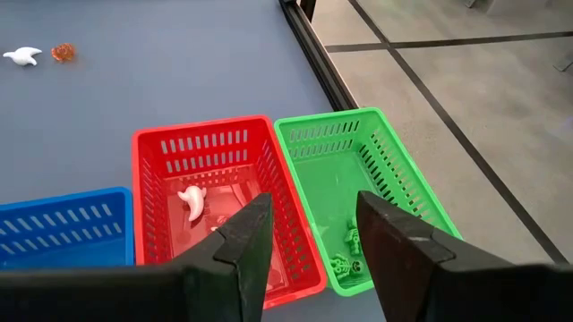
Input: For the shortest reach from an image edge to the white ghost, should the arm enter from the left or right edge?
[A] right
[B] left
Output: B
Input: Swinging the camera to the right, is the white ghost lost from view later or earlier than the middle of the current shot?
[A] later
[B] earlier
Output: B
